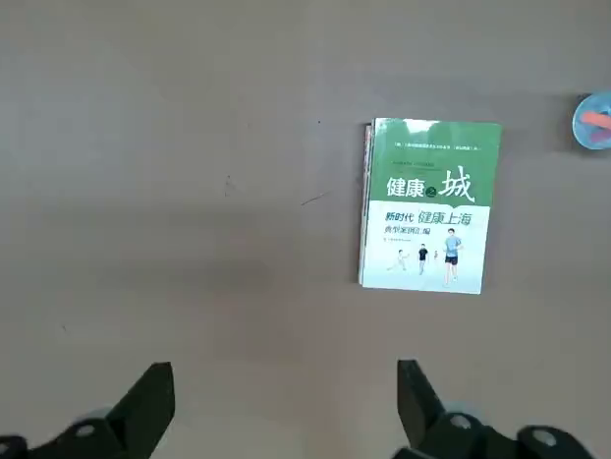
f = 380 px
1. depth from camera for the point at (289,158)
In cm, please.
56.5
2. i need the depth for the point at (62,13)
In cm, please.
53.6
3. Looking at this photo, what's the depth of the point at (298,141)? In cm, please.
56.0
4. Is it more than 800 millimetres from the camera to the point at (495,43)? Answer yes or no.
No.
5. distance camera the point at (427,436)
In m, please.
0.095
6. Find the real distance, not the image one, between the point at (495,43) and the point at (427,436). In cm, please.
59.6
